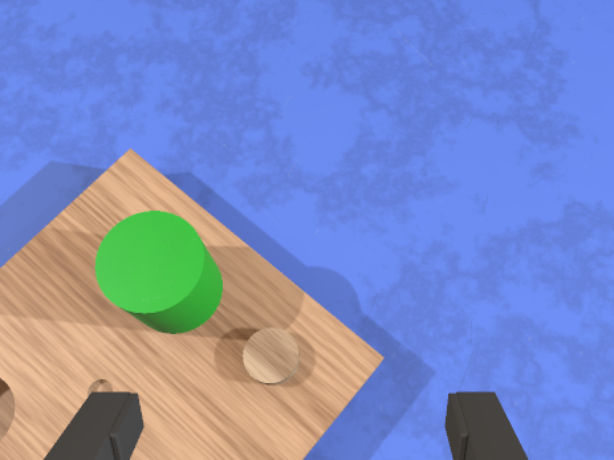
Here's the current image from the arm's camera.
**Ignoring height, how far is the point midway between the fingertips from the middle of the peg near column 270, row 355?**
40 mm.

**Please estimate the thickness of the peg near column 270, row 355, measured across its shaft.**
28 mm.

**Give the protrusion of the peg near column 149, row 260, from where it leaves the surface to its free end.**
49 mm.

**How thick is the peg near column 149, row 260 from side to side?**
49 mm.

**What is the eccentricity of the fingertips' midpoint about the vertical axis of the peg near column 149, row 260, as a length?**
102 mm.

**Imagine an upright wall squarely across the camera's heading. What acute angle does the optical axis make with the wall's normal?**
69 degrees.

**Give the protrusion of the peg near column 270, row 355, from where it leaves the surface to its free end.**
10 mm.

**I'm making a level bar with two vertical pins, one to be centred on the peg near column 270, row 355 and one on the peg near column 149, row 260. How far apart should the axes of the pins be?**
64 mm.

